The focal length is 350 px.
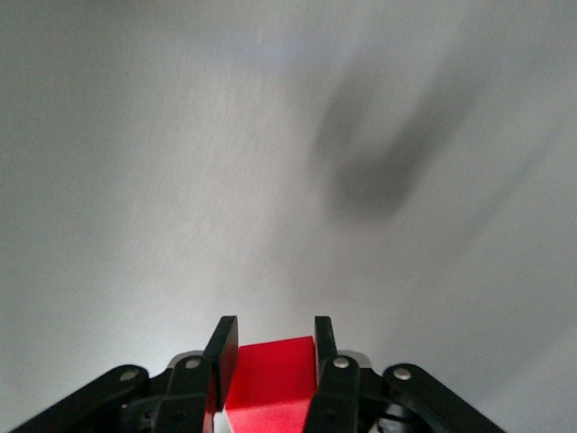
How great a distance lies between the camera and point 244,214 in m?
0.216

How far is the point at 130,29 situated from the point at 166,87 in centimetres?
3.0

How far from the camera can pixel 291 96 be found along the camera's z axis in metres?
0.178

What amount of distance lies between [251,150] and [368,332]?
16.2cm

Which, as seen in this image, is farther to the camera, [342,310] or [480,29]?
[342,310]

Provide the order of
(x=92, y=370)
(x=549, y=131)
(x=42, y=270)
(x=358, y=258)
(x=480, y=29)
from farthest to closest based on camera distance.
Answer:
(x=92, y=370) → (x=42, y=270) → (x=358, y=258) → (x=549, y=131) → (x=480, y=29)

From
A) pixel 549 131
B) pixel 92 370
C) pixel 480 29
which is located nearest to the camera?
pixel 480 29

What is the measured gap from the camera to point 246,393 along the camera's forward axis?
0.124 metres

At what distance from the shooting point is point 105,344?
29.1 cm

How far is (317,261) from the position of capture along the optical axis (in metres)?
0.231

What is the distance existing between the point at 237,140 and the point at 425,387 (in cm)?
14.6

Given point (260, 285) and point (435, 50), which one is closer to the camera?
point (435, 50)

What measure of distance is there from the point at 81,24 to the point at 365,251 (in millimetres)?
196

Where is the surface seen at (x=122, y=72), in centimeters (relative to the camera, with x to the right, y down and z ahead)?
(-8.6, -7.4, 17.7)

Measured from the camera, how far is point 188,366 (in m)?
0.115

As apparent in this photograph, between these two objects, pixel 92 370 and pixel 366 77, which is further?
pixel 92 370

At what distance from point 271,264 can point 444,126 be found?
133 millimetres

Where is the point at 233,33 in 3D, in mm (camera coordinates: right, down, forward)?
(-28, -88, 165)

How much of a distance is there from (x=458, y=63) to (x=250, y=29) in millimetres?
101

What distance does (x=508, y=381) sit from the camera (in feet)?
0.919

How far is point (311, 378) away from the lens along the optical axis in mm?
128

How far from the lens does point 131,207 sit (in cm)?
21.9

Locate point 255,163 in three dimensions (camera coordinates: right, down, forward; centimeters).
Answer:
(-2.0, -3.1, 19.8)
